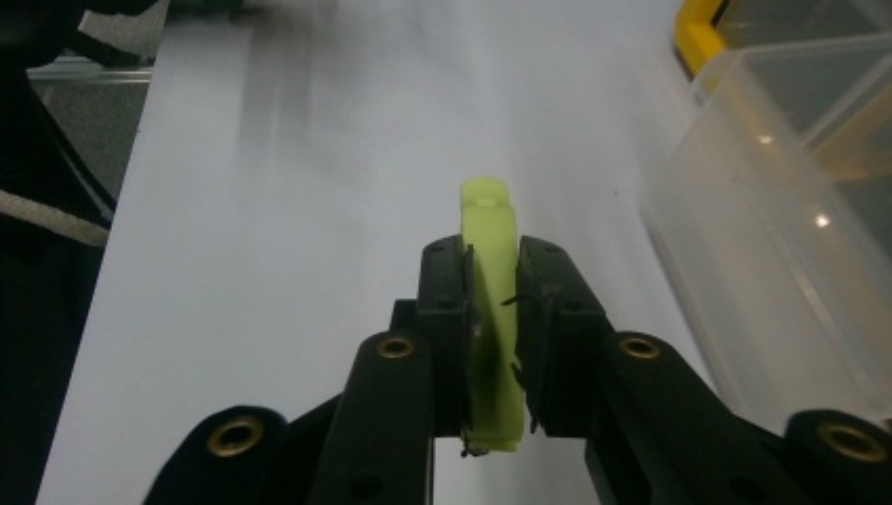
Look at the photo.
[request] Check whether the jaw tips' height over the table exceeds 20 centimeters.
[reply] no
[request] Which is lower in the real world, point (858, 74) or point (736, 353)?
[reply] Point (736, 353) is lower.
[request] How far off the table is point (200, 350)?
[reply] It's 0.0 centimeters up.
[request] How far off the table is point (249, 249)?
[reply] It's 0.0 centimeters up.
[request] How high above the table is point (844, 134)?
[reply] Its height is 6.6 centimeters.
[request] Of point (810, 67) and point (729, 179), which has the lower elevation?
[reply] It's point (729, 179).
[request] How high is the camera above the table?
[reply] The camera is at 19.8 centimeters.
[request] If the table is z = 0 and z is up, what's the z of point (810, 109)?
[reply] Its height is 7.4 centimeters.
